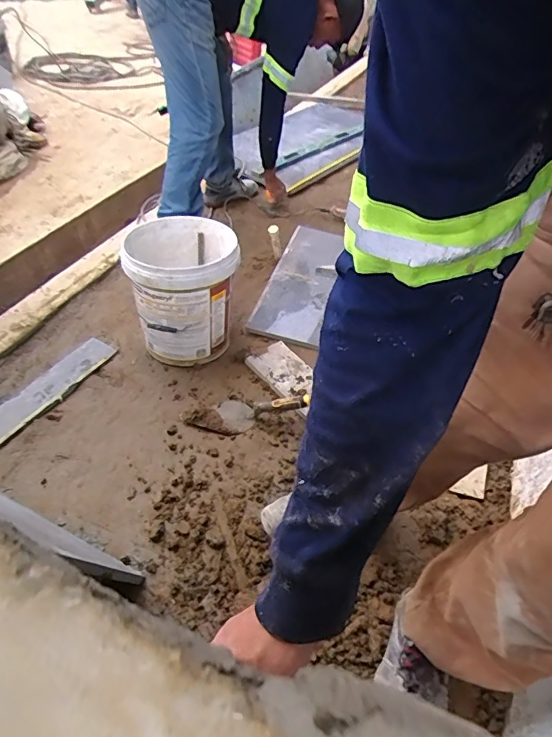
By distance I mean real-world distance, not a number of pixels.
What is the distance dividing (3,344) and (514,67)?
4.735 feet

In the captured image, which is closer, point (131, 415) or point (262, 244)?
point (131, 415)

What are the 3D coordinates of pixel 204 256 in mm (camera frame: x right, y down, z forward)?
(-198, -310, 1331)

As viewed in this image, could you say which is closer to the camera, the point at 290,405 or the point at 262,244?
the point at 290,405

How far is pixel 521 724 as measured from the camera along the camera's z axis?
0.719 meters

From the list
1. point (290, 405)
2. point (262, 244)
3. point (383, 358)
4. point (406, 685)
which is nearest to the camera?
point (383, 358)

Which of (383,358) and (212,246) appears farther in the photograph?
(212,246)

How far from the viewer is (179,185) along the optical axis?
1505mm

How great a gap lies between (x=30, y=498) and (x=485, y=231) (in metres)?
1.080

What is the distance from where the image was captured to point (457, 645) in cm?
70.1

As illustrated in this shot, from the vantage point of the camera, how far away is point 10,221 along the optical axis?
1.885m

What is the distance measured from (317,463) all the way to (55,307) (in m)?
1.419

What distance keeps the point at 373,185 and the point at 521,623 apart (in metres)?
0.539

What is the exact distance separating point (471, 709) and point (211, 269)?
0.998 m

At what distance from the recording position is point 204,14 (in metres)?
1.319

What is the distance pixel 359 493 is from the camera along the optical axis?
0.314m

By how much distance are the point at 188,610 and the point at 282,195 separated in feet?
5.171

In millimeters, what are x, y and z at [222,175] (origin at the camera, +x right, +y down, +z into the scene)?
(-214, -766, 1906)

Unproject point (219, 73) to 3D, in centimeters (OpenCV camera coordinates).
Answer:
(-17.5, -90.7, 147.7)

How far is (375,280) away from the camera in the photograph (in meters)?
0.292

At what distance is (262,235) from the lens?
5.833 feet

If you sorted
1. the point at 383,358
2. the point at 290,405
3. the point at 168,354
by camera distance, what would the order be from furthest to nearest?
1. the point at 168,354
2. the point at 290,405
3. the point at 383,358

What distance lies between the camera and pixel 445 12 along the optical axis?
202 millimetres
